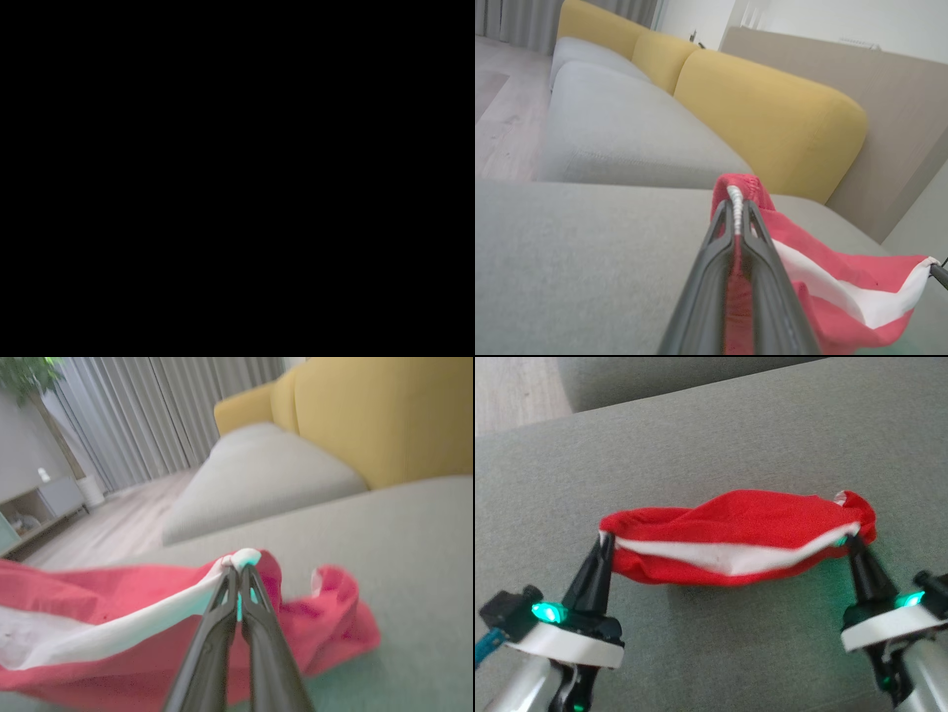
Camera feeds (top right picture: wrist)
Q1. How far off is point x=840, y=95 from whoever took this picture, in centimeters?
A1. ~73.6 centimeters

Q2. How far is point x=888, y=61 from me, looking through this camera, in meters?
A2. ~0.815 meters

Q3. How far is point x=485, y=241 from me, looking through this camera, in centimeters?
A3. ~20.7 centimeters

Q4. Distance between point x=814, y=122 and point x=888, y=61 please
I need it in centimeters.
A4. ~42.7 centimeters

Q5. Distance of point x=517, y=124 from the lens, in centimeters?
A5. ~121.8 centimeters

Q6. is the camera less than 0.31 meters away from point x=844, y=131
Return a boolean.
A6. False

